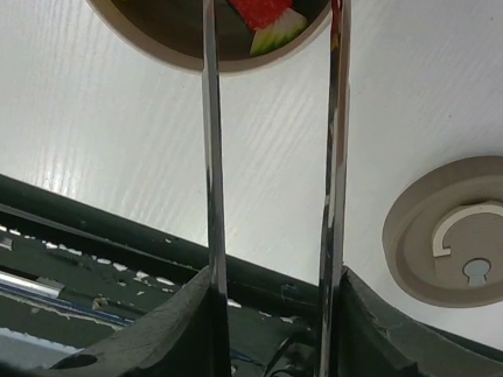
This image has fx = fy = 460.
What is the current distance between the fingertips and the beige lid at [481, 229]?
Estimated at 18.6 cm.
